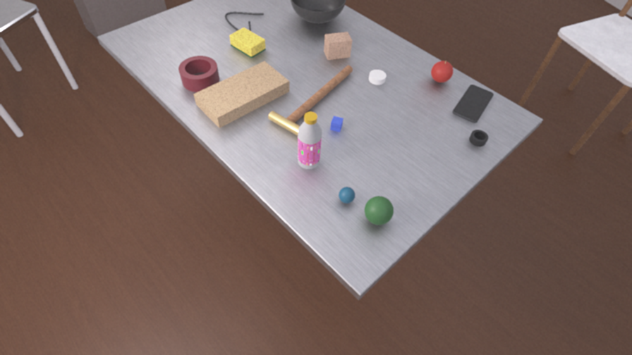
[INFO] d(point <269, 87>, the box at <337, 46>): 28.7 cm
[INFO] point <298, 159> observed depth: 102.7 cm
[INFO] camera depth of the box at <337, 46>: 128.2 cm
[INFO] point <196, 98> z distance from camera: 112.7 cm
